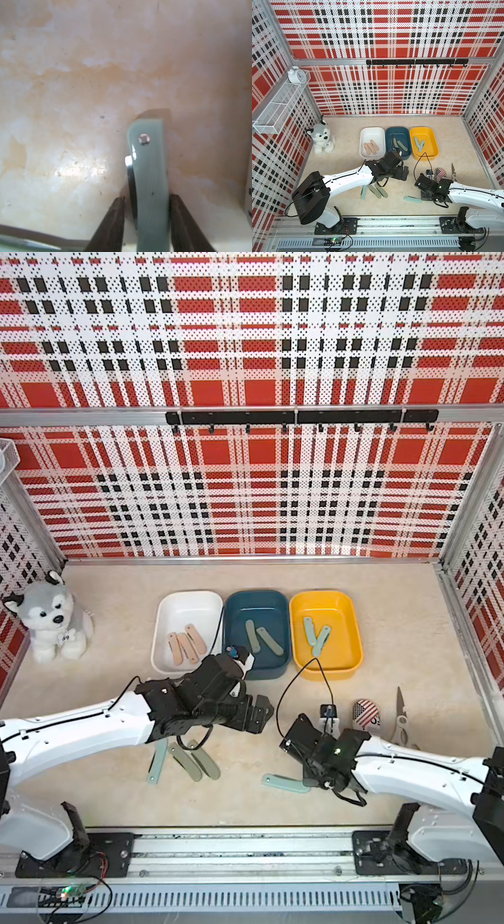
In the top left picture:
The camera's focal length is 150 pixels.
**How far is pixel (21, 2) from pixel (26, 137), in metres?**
0.072m.

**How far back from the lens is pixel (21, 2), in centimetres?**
9.0cm.

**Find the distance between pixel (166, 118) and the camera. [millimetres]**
88mm.

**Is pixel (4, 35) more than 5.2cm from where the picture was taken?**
Yes.

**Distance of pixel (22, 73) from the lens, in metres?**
0.096m.

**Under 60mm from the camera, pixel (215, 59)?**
No.

